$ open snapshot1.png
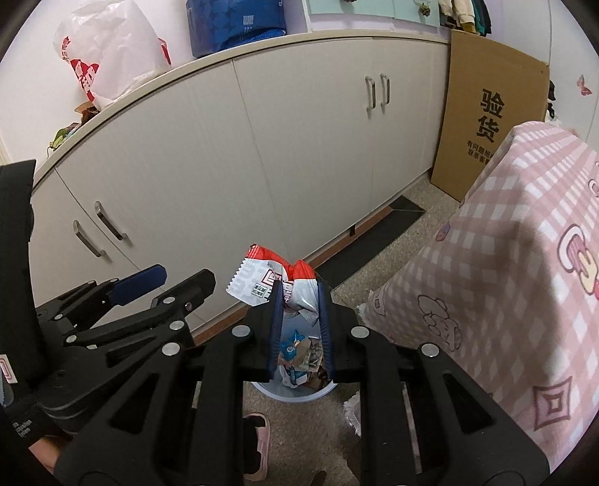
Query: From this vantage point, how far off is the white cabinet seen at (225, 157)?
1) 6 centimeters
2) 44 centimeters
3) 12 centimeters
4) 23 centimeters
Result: 2
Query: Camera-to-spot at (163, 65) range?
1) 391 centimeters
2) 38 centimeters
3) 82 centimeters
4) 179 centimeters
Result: 2
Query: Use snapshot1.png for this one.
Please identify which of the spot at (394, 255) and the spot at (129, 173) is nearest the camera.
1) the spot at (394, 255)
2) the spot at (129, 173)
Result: 2
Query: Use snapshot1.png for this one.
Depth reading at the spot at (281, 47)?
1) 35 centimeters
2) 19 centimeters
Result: 1
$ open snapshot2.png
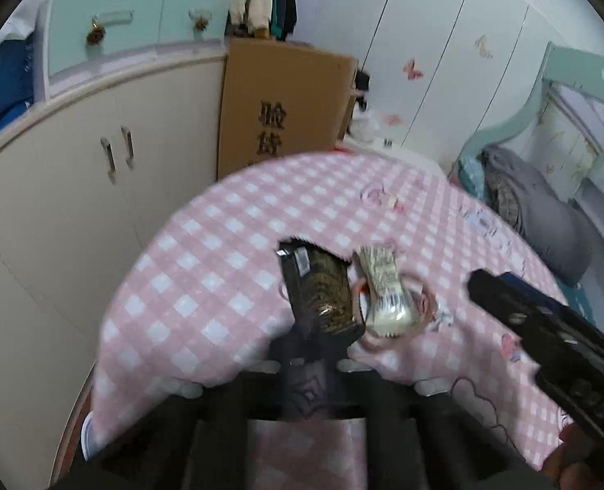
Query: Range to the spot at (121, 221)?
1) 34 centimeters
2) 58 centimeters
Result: 2
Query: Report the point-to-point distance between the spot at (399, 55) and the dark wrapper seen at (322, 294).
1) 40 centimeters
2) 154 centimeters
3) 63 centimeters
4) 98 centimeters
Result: 2
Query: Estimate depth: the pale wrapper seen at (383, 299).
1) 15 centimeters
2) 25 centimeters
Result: 1
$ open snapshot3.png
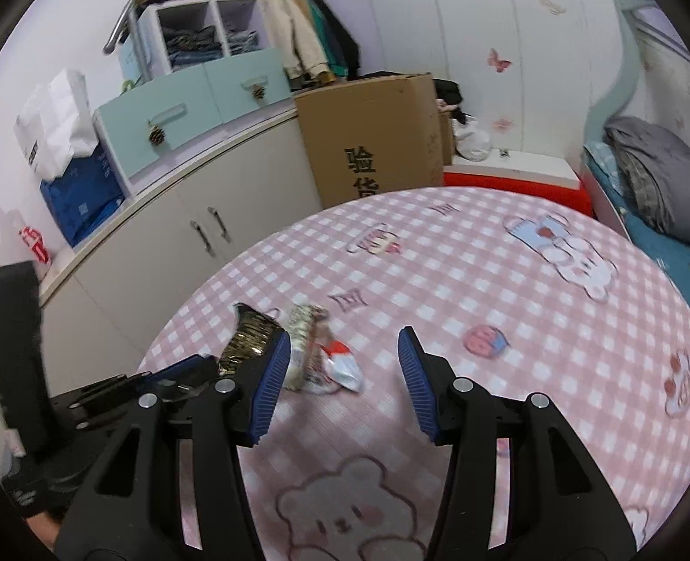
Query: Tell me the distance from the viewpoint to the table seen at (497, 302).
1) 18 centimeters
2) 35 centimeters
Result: 1
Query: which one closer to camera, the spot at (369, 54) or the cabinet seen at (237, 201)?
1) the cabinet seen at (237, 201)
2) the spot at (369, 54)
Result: 1
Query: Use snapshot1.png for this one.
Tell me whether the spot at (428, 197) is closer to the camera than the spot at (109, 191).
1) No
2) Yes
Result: 1
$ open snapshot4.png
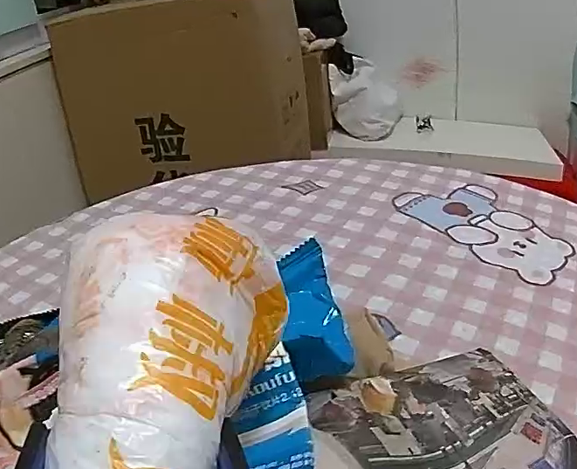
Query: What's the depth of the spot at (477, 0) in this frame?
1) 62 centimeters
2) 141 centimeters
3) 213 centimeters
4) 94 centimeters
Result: 2
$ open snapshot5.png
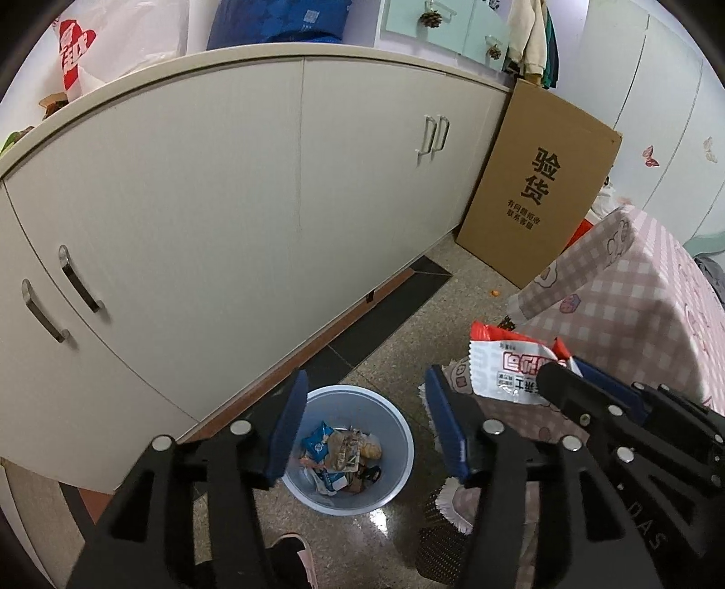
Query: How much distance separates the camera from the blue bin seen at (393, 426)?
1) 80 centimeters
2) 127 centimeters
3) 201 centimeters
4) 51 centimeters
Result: 4
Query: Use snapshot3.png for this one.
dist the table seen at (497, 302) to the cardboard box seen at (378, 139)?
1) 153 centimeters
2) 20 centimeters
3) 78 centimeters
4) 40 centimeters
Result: 3
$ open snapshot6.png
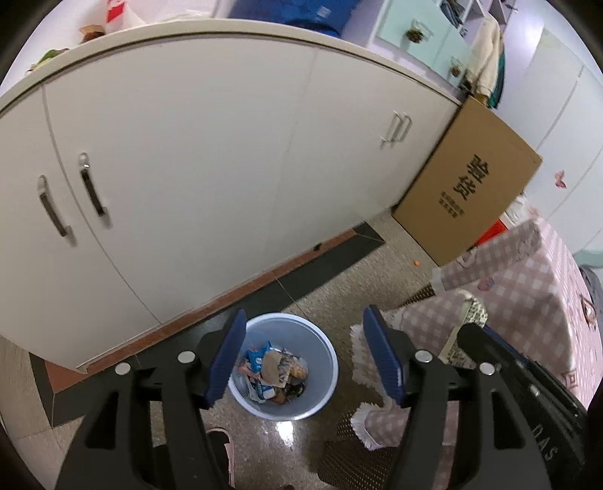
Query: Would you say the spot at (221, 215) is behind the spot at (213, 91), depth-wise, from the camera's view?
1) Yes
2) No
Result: 1
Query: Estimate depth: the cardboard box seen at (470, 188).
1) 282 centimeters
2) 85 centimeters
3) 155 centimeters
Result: 2
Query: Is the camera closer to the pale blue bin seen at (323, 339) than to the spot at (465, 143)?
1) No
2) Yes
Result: 2
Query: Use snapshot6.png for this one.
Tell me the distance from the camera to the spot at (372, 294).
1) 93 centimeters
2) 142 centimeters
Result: 1
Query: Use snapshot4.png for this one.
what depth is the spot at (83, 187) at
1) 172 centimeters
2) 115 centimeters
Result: 2
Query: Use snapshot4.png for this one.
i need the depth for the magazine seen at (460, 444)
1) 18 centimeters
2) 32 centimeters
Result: 1
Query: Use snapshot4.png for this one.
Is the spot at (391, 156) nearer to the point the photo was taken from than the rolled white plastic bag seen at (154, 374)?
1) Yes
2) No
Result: 2
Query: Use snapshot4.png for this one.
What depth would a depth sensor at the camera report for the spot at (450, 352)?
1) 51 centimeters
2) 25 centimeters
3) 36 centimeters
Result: 2
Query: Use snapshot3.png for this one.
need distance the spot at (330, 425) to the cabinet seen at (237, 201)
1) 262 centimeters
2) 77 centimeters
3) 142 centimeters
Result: 2
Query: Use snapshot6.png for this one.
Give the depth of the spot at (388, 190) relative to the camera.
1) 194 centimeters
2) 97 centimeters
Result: 2
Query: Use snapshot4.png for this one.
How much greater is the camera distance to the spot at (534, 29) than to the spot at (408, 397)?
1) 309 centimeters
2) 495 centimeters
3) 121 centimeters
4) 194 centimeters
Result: 3
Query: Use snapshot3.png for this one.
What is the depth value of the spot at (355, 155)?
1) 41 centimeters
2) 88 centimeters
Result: 2
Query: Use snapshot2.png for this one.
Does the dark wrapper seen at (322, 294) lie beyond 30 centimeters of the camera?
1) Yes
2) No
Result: 2
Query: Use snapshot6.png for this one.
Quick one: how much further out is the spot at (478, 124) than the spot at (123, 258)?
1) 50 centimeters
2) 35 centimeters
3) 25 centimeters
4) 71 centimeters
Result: 2
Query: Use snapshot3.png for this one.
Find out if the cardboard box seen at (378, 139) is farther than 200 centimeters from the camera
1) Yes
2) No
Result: 2
